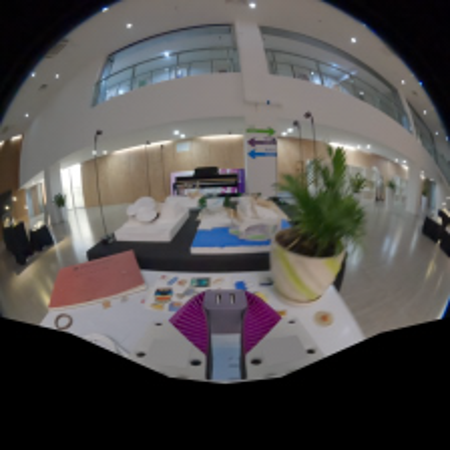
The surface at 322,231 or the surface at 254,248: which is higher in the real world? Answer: surface at 322,231
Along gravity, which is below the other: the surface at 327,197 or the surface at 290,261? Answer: surface at 290,261
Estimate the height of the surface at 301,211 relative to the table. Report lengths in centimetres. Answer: 22.6
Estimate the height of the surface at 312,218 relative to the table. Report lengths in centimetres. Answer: 21.8
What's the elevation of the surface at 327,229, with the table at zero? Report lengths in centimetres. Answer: 20.3
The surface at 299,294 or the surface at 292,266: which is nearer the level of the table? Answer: surface at 299,294
